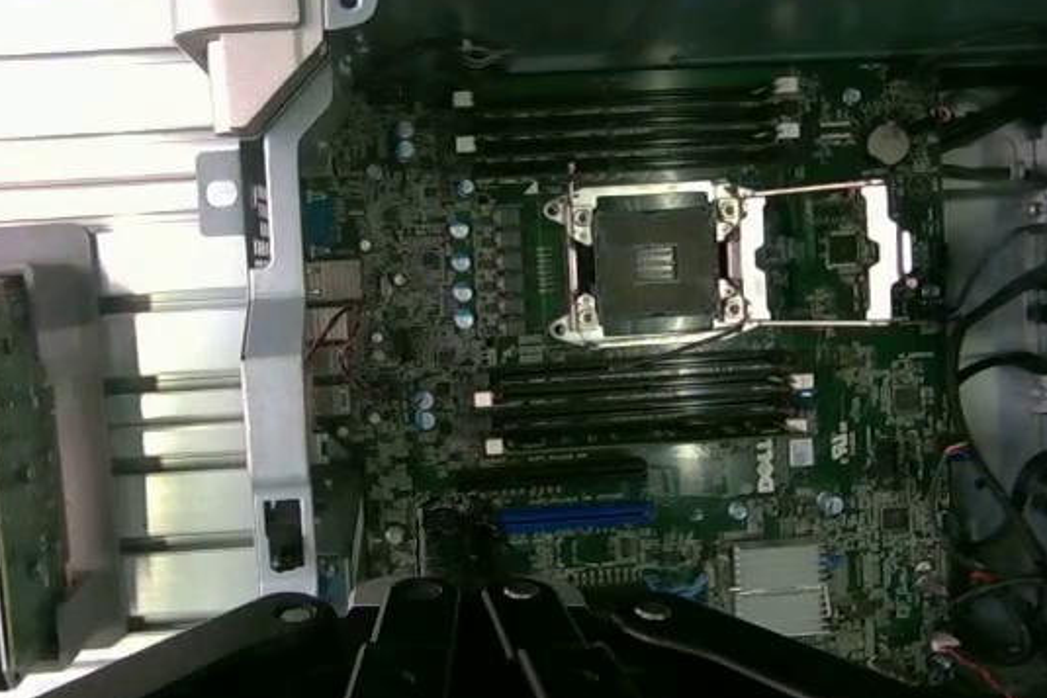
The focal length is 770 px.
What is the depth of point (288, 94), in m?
0.218
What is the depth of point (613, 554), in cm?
36.7
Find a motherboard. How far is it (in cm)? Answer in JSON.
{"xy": [625, 329], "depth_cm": 36.1}
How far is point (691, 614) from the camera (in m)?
0.102
